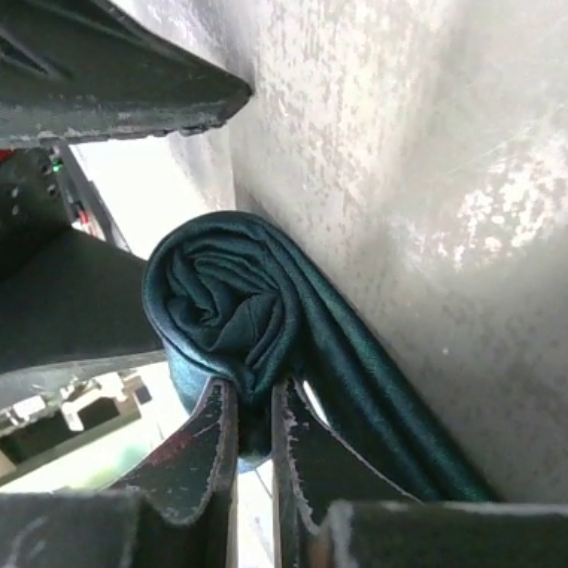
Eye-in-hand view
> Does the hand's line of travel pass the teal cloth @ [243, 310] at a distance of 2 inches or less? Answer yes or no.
yes
